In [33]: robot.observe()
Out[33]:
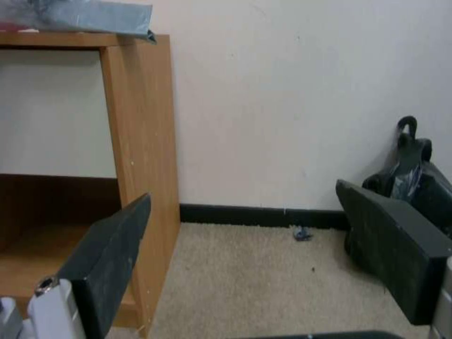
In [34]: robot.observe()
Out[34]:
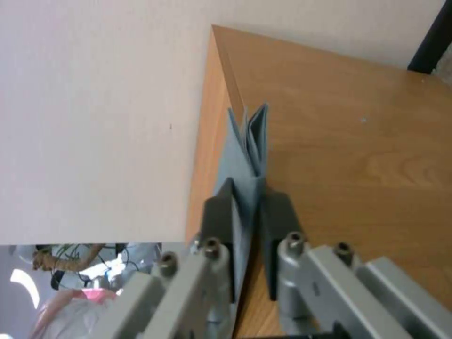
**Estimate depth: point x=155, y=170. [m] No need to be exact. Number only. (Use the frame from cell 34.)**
0.45

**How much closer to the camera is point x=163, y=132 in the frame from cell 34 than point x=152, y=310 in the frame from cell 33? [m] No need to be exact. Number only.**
0.10

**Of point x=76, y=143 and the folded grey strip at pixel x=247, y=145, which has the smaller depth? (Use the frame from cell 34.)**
folded grey strip at pixel x=247, y=145

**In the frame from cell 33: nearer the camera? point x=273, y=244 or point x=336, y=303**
point x=336, y=303

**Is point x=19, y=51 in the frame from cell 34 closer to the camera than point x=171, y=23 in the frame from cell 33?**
Yes.

